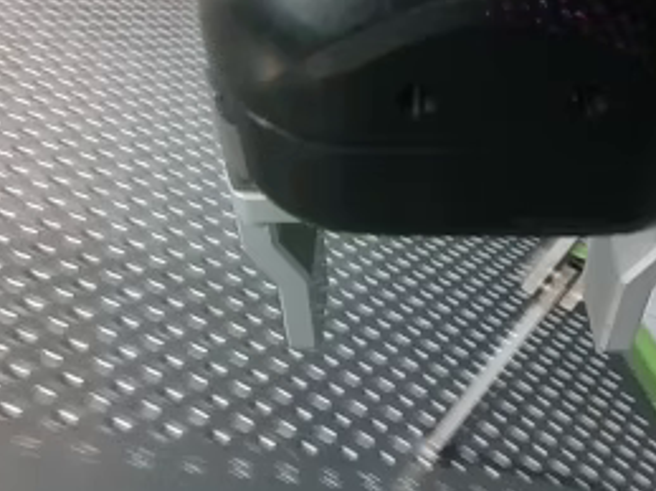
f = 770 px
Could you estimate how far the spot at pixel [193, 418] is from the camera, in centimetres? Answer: It's about 32.5 centimetres away.
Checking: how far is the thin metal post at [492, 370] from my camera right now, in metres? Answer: The depth is 0.444 metres.
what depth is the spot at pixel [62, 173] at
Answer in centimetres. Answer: Approximately 42.6 centimetres.
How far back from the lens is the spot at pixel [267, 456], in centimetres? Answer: The spot at pixel [267, 456] sits about 32.3 centimetres away.
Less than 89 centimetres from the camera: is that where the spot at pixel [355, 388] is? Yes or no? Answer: yes
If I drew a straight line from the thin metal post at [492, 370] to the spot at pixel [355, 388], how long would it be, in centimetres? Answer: They're about 10.4 centimetres apart.
